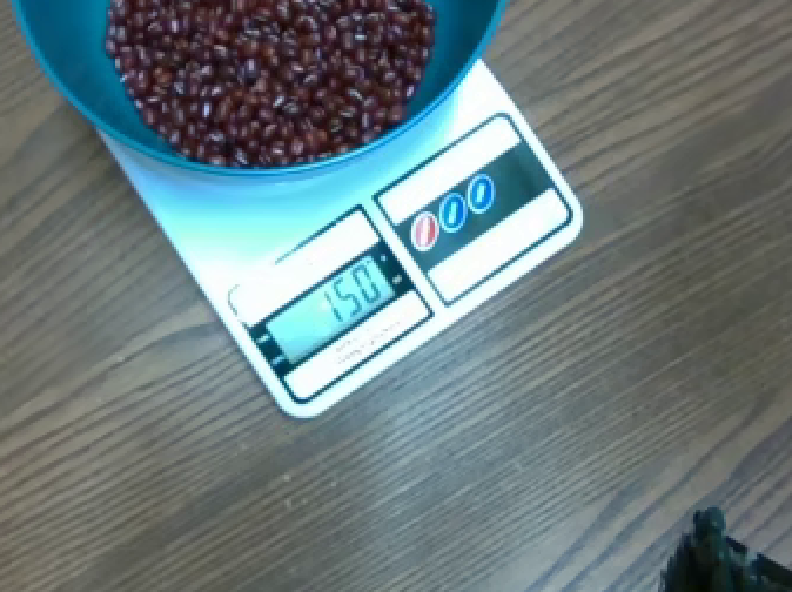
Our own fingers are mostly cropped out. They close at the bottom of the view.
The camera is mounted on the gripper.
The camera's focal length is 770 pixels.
What is the current distance between the fingertips and the bowl at (66, 36) (millimetres)? Format: JSON
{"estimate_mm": 235}
I need the distance from the fingertips to the scale at (490, 203). Measure in millimetres. Format: JSON
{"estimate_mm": 247}
